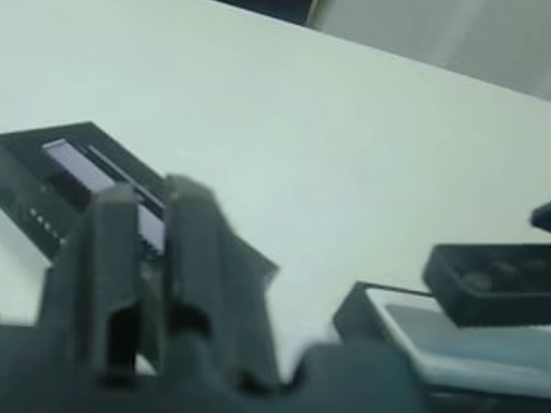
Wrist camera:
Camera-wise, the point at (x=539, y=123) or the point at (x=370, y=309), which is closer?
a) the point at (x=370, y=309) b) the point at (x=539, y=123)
a)
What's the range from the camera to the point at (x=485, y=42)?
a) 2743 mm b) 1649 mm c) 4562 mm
a)
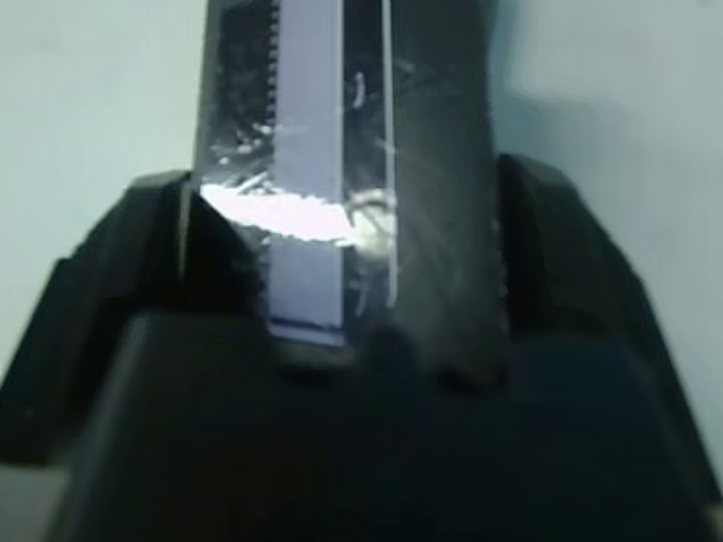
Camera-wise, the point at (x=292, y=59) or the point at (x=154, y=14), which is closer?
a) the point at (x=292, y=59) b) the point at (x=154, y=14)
a)
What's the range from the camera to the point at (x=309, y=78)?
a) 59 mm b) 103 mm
b)
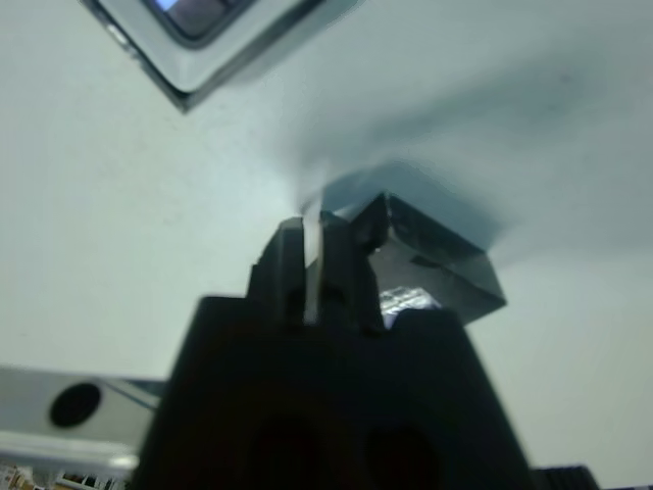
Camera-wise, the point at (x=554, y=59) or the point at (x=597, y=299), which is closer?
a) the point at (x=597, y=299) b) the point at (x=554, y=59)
b)
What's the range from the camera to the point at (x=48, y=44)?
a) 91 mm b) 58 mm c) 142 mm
a)
